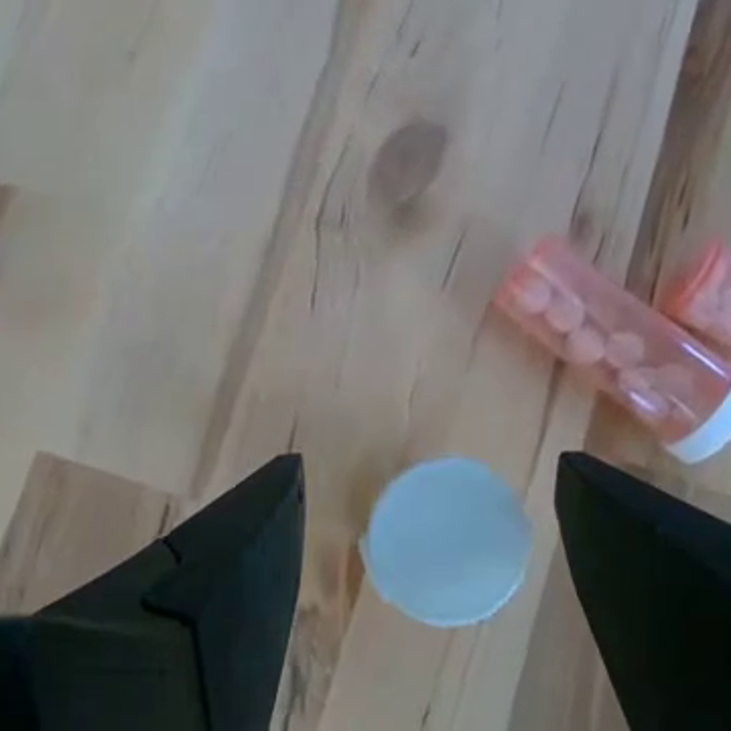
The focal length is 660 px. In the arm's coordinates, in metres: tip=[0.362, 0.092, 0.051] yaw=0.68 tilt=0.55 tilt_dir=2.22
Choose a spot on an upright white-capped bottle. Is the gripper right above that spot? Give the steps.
Upright white-capped bottle: pixel (449, 539)
Spot straight below the gripper: (441, 477)
Gap right in the picture ≈ 0.001 m
Gap up in the picture ≈ -0.010 m
Picture right, in the arm's axes = (cos(yaw), sin(yaw)) = (cos(0.68), sin(0.68)) = (0.778, 0.629)
Picture up, in the arm's axes = (-sin(yaw), cos(yaw)) = (-0.629, 0.778)
Move = gap right * picture right + gap up * picture up = 0.001 * (0.778, 0.629) + (-0.010) * (-0.629, 0.778) = (0.007, -0.007) m
Goal = tip + move = (0.362, 0.092) + (0.007, -0.007) = (0.369, 0.085) m
Length of the move = sqrt(0.007^2 + (-0.007)^2) = 0.010 m
Lined up (within 0.02 m)? 0.010 < 0.02, so yes
